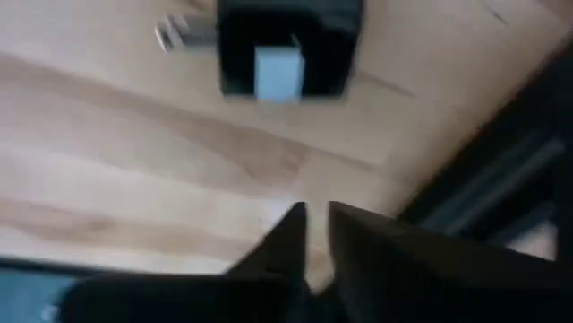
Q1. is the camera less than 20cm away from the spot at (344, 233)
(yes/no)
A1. yes

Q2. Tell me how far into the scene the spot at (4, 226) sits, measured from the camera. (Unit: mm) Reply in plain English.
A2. From where the picture was taken, the spot at (4, 226) is about 159mm away.

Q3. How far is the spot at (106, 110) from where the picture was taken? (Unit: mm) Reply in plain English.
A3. The z-distance from the camera to the spot at (106, 110) is 118mm.

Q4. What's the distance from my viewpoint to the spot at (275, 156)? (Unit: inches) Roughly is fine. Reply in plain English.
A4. The camera is separated from the spot at (275, 156) by 6in.

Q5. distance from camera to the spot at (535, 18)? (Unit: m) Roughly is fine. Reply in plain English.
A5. The camera is separated from the spot at (535, 18) by 0.11m.

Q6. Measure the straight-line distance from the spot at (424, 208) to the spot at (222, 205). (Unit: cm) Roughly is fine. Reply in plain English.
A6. The spot at (424, 208) and the spot at (222, 205) are 12cm apart.

